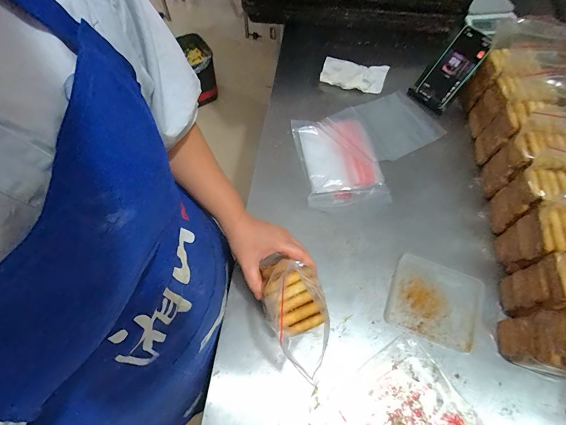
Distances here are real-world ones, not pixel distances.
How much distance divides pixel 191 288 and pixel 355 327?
0.289 m

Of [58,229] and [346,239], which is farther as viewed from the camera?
[346,239]

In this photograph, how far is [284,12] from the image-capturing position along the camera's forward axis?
30.32 inches

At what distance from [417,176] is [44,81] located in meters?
0.652

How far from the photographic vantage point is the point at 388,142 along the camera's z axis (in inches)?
27.03

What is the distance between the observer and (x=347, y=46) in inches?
34.06

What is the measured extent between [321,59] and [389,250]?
527 mm

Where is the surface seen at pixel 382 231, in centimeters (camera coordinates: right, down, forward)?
(18.7, 3.6, 59.3)

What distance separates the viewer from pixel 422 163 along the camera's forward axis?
27.09 inches

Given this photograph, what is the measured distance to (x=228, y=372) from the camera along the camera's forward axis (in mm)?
492

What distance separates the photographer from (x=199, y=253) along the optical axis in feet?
1.342

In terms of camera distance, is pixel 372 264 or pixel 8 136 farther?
pixel 372 264

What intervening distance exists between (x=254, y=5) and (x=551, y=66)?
0.685 metres

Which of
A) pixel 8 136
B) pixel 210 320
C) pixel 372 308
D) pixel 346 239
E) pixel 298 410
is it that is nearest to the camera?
pixel 8 136

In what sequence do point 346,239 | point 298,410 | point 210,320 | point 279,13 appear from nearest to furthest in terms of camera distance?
point 210,320 < point 298,410 < point 346,239 < point 279,13

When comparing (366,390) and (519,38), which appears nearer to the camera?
(366,390)

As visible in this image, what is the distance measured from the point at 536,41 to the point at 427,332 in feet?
1.818

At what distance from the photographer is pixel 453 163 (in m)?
0.685

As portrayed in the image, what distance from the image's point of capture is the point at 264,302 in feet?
1.478

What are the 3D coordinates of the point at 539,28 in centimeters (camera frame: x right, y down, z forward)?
(46.5, -33.4, 57.5)

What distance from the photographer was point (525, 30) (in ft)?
1.926

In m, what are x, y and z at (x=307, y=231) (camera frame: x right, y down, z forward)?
(0.047, 0.037, 0.612)

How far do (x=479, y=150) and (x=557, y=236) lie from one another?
25.2cm
